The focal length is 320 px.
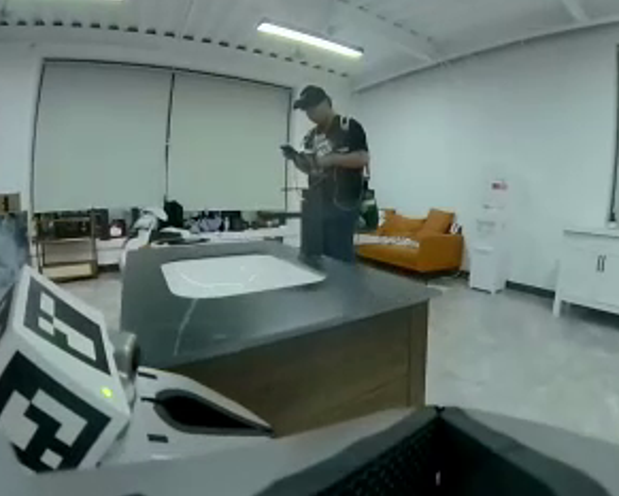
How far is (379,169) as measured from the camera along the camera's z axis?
4653 millimetres

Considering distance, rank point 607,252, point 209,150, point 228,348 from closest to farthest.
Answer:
point 228,348 < point 607,252 < point 209,150

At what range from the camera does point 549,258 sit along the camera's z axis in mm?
2433

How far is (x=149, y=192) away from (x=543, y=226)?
5025mm

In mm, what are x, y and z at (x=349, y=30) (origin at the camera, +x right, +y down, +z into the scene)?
(292, -2504, 3384)

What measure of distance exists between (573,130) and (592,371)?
2.235m

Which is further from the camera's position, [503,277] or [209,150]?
[209,150]

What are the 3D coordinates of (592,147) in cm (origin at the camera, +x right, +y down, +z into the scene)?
(239.0, -95.3, 199.5)

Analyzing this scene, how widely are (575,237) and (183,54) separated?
16.336ft

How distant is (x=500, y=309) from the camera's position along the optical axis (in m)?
2.273

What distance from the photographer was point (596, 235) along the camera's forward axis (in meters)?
1.662

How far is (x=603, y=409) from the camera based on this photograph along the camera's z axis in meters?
0.915

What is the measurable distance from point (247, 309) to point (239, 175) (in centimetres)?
472.1

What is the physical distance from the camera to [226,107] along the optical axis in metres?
4.714

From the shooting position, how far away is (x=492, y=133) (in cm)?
292.4

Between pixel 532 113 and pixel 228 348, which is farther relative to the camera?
pixel 532 113

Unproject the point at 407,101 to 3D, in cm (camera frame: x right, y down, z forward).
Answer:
(121.3, -203.4, 404.8)

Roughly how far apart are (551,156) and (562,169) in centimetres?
17.5

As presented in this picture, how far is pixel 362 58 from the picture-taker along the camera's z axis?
413.0cm

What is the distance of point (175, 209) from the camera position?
14.976ft

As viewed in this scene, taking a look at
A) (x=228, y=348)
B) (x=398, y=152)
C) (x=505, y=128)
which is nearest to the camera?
(x=228, y=348)

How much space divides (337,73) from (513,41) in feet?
9.126

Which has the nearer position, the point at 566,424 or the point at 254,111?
the point at 566,424
